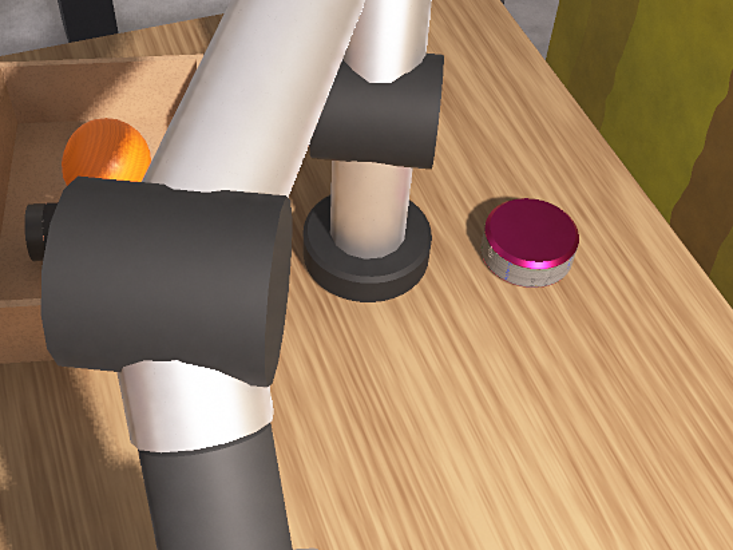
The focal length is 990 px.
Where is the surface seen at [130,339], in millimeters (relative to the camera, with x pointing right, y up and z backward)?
(-100, -27, -419)

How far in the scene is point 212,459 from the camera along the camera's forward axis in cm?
43.5

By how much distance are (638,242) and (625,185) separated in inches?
2.97

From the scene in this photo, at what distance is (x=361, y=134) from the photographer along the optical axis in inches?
29.21

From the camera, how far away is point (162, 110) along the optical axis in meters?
1.008

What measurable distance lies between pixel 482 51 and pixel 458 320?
0.378 metres

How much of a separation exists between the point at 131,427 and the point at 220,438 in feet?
0.146

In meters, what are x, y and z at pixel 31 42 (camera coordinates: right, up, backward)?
(-0.858, 0.596, -2.525)

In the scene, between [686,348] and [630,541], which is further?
[686,348]

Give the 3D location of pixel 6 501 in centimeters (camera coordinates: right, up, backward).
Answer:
(-27.3, -17.1, -74.2)

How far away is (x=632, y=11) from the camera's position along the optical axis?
117.7cm

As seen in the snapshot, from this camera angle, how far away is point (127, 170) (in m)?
0.819

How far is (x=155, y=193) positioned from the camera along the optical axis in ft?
1.422

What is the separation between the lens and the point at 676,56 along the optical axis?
1119 millimetres

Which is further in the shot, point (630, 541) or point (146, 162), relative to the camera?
point (146, 162)

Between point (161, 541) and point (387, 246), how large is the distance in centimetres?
44.8

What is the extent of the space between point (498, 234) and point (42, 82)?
46.6cm

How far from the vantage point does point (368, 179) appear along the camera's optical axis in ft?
2.593

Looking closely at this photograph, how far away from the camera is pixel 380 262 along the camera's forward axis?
0.863 metres

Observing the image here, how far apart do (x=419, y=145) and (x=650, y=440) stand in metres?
0.304
